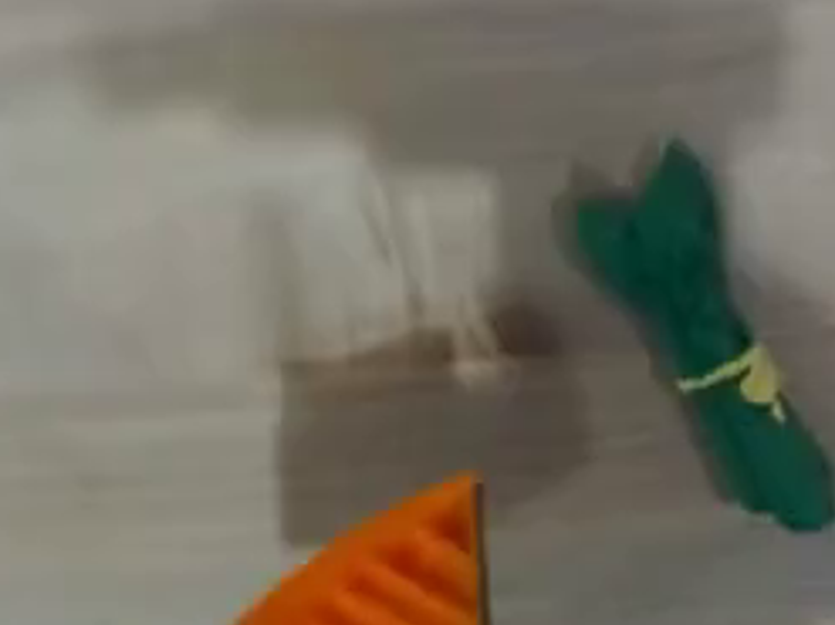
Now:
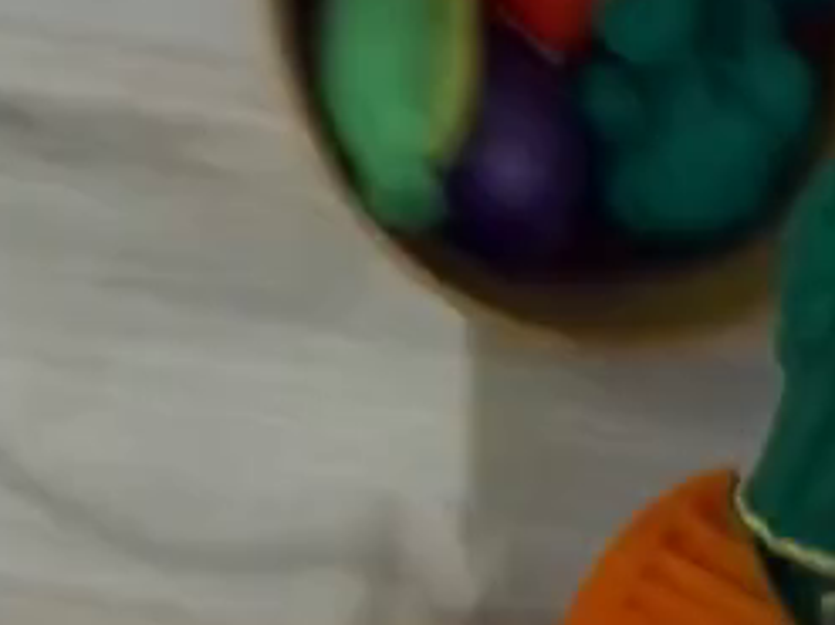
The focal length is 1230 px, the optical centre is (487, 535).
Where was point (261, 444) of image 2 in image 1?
[96, 159]
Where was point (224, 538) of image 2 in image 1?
[84, 281]
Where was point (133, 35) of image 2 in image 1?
out of view
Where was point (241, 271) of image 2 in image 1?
out of view
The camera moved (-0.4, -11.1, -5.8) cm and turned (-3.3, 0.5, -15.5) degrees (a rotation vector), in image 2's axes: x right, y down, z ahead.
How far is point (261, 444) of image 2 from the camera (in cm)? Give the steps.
Match in image 1: (96, 159)
Lens distortion: small
Without the rotation = (96, 159) rotated by (3.3, -0.5, 15.5) degrees = (203, -16)
Shift in y = -16 - 444 = -460 px
Pixels from centre = -16 - 535 = -551 px
Depth = (focal length × move down - pixels from centre × move ahead) / shift = (1230 × (-11.1) - (-551) × (-5.8)) / (-460) = (-13653 - 3195.8) / (-460) = -16848.8 / (-460) = 36.6 cm
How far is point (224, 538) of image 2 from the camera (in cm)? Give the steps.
Match in image 1: (84, 281)
Lens distortion: small
Without the rotation = (84, 281) rotated by (3.3, -0.5, 15.5) degrees = (159, 104)
Shift in y = 104 - 538 = -434 px
Pixels from centre = 104 - 535 = -431 px
Depth = (focal length × move down - pixels from centre × move ahead) / shift = (1230 × (-11.1) - (-431) × (-5.8)) / (-434) = (-13653 - 2499.8) / (-434) = -16152.8 / (-434) = 37.2 cm
